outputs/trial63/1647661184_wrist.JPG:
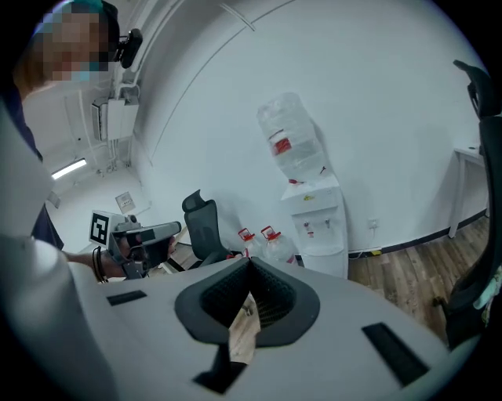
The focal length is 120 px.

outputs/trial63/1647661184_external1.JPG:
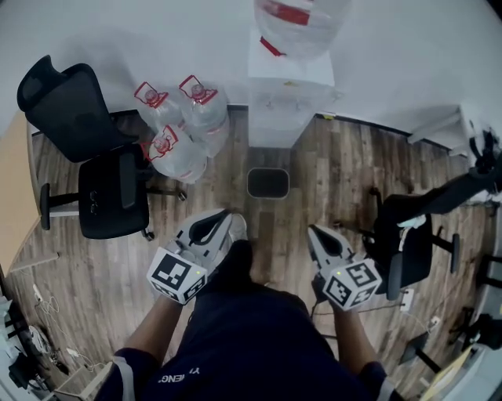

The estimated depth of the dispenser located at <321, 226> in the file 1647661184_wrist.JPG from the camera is 0.585 metres.
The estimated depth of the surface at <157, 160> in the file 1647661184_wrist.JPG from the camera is 1.728 metres.
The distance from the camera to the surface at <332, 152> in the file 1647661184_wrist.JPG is 0.629 metres.
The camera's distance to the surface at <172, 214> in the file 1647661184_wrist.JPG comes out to 2.277 metres.
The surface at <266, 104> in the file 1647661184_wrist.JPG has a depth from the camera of 0.474 metres.
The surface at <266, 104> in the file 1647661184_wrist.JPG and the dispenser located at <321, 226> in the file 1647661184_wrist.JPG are 0.692 metres apart.
